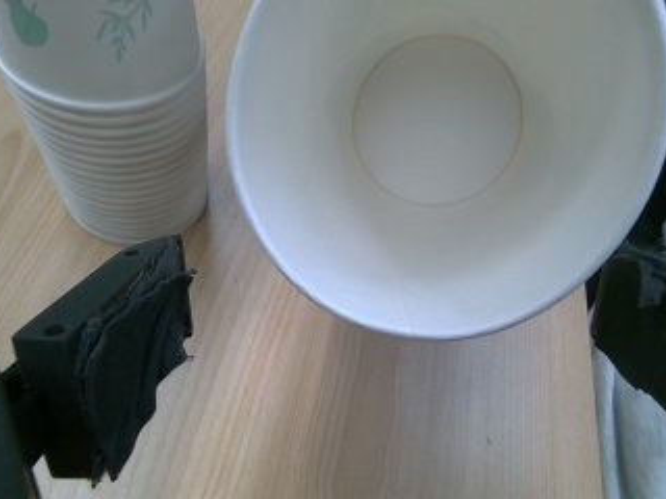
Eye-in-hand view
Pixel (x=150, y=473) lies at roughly 18.7 cm from the camera.
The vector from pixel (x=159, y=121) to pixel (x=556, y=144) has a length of 13.7 cm.
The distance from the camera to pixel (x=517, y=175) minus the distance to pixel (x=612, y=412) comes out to -13.3 cm.
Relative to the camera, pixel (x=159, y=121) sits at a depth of 17.1 cm.
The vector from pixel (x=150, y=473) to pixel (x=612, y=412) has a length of 23.9 cm.
